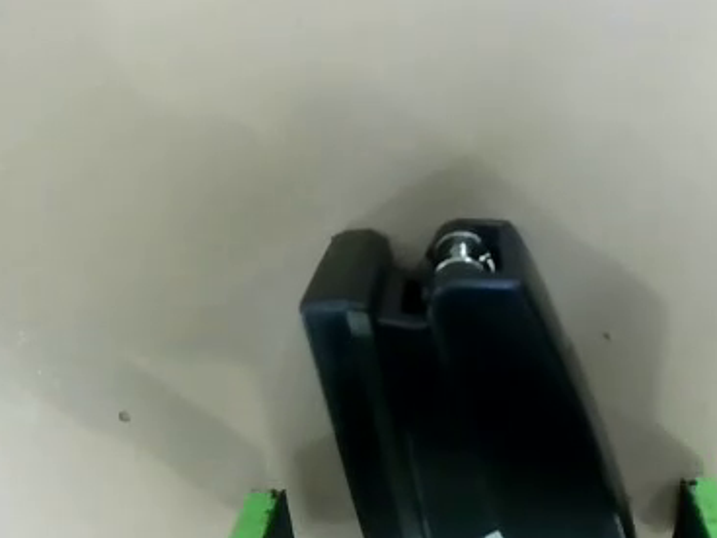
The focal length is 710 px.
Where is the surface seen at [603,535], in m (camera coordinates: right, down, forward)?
(0.041, 0.045, 0.108)

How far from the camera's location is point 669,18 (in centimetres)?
10.3

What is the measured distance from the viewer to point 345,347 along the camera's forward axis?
0.105 m

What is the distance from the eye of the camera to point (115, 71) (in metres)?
0.125

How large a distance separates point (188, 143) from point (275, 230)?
0.077 feet

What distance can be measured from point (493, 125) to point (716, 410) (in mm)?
73

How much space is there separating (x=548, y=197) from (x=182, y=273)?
7.2 centimetres

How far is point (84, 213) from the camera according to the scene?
137 millimetres

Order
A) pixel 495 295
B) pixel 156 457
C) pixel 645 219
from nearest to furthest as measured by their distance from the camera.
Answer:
pixel 495 295, pixel 645 219, pixel 156 457

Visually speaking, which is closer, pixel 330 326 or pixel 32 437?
pixel 330 326

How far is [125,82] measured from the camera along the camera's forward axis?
12.6 cm

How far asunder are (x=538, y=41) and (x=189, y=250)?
7.6 cm

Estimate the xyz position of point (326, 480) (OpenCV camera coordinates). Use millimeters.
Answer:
(-8, 47, 151)

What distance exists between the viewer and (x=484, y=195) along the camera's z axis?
12.1 centimetres

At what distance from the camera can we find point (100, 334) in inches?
5.81

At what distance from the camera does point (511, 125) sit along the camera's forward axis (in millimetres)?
115

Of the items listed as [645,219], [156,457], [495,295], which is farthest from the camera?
[156,457]

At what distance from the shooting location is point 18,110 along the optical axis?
0.132 m

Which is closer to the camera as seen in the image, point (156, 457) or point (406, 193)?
point (406, 193)

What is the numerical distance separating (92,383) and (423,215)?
8.6 centimetres

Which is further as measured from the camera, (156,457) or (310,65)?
(156,457)

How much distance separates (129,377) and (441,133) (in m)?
0.087

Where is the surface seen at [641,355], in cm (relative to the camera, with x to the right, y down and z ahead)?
(5.4, 1.6, 12.6)
